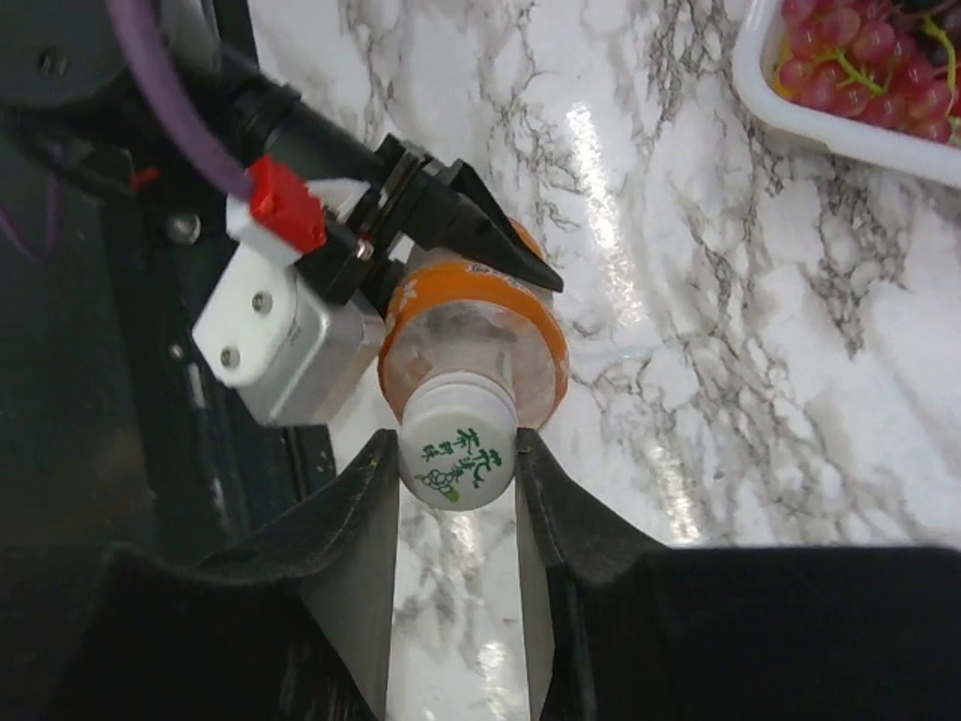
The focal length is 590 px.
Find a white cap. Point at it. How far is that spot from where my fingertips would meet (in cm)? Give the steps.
Where the fingertips would meet: pixel (460, 441), depth ≈ 14.9 cm
White cap: pixel (458, 427), depth ≈ 13.1 cm
Forward = object depth - fingertip depth = 13.1 - 14.9 = -1.8 cm
Right of the fingertips ≈ 0.0 cm
Down from the fingertips ≈ -0.6 cm
Distance = √(forward² + right² + down²) = √((-1.8)² + 0.0² + (-0.6)²) = 1.9 cm
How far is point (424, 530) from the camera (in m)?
0.441
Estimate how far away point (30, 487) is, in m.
0.496
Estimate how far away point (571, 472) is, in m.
0.424
